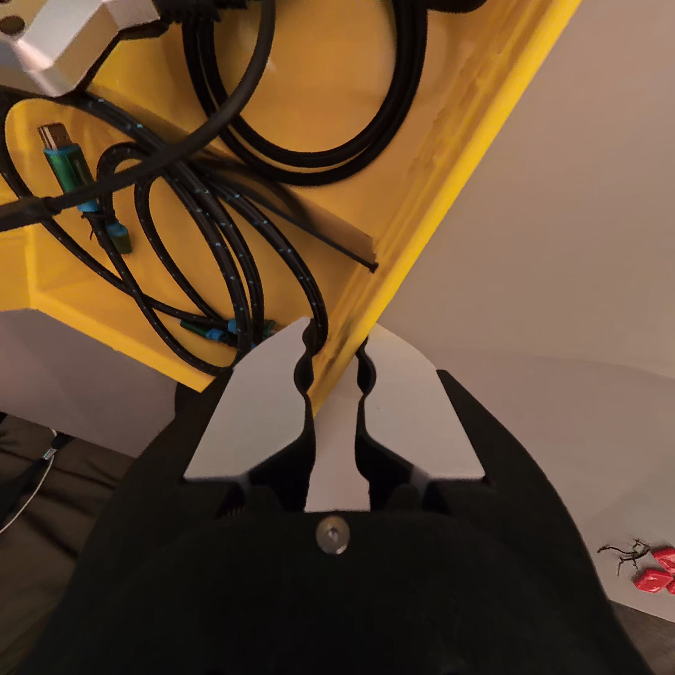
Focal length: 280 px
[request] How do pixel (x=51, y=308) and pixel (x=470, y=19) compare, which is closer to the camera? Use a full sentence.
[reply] Of pixel (x=51, y=308) and pixel (x=470, y=19), the shallower in depth is pixel (x=470, y=19).
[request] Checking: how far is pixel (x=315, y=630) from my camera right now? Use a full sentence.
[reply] The distance from the camera to pixel (x=315, y=630) comes out to 40 mm.
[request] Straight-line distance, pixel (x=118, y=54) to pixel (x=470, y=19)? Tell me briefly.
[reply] distance from pixel (x=118, y=54) to pixel (x=470, y=19) is roughly 187 mm
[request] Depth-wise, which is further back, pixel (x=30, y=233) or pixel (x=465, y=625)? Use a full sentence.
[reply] Ranking pixel (x=30, y=233) and pixel (x=465, y=625) by depth, the farther comes out as pixel (x=30, y=233).
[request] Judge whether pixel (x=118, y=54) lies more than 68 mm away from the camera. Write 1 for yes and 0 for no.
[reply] 1
